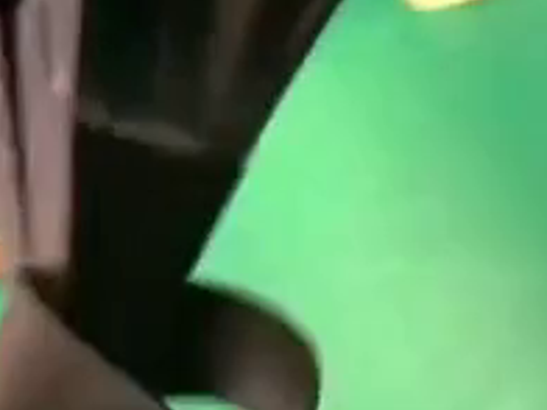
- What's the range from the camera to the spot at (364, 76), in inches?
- 14.5 in
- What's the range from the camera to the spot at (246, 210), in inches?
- 13.9 in
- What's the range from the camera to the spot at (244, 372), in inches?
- 4.8 in
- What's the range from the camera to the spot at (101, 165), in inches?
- 4.3 in
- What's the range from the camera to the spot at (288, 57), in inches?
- 4.8 in
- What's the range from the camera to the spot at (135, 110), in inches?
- 4.3 in
